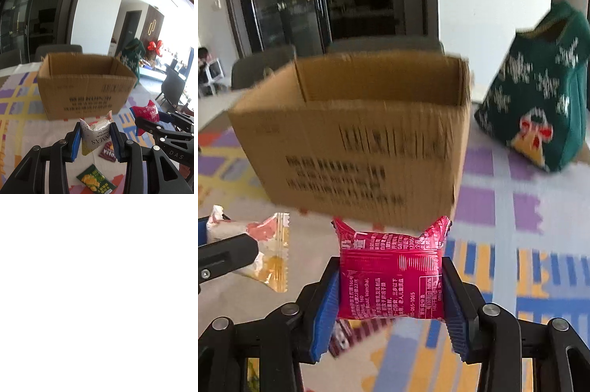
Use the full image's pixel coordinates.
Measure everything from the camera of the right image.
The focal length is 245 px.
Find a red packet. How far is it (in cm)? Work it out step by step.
Position in the image: (390, 273)
Edge pixels: (340, 269), (441, 267)
Apparent size = √((441 - 340)² + (269 - 267)²) = 101 px
True size ≈ 4.2 cm
Distance = focal length × true size / apparent size = 245 × 4.2 / 101 = 10.2 cm
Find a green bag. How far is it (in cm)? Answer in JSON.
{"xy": [540, 90], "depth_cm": 25.4}
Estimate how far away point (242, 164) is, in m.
0.388
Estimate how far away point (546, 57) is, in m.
0.230
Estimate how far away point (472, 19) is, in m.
0.964
